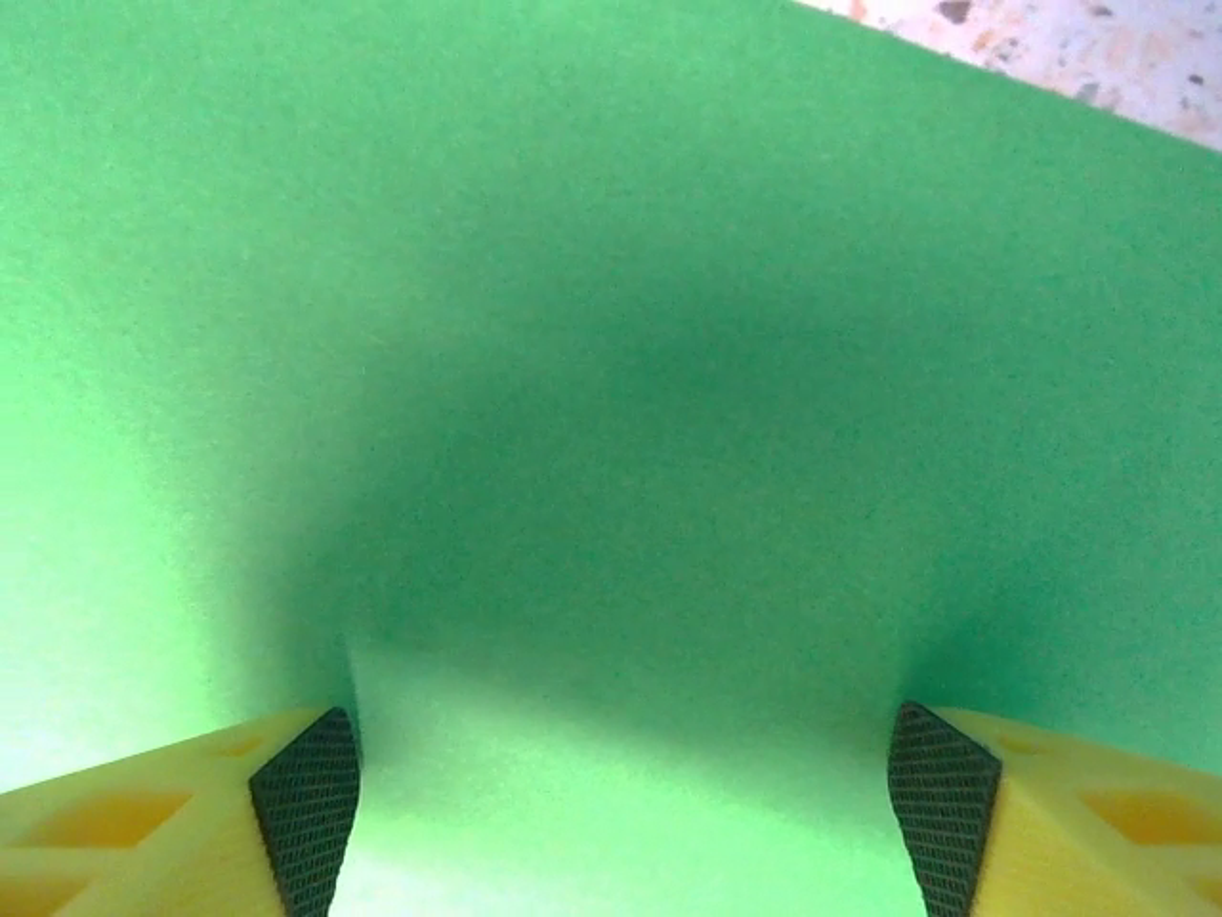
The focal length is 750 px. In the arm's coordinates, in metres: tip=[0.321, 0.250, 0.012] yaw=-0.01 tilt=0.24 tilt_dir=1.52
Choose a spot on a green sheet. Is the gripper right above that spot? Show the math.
Green sheet: pixel (625, 392)
Where the gripper would land: (624, 732)
Gap right in the picture ≈ 0.001 m
Gap up in the picture ≈ 0.043 m
Picture right, in the arm's axes = (cos(yaw), sin(yaw)) = (cos(-0.01), sin(-0.01)) = (1.000, -0.010)
Picture up, in the arm's axes = (-sin(yaw), cos(yaw)) = (0.010, 1.000)
Move = gap right × picture right + gap up × picture up = 0.001 × (1.000, -0.010) + 0.043 × (0.010, 1.000) = (0.001, 0.043) m
New position = tip + move = (0.321, 0.250) + (0.001, 0.043) = (0.322, 0.293) m
Distance to move = √(0.001² + 0.043²) = 0.043 m
Lined up (within 0.02 m)? 0.043 ≥ 0.02, so no
